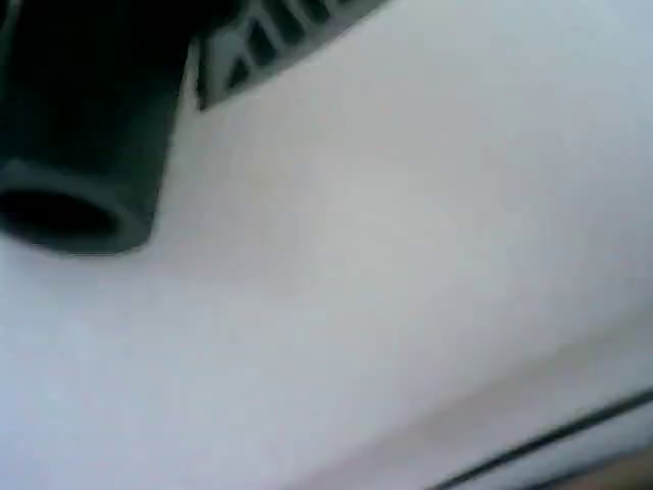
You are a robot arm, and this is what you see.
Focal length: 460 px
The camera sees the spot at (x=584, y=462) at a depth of 6 in.
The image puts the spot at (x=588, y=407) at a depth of 6 in.
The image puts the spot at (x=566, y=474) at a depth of 6 in.
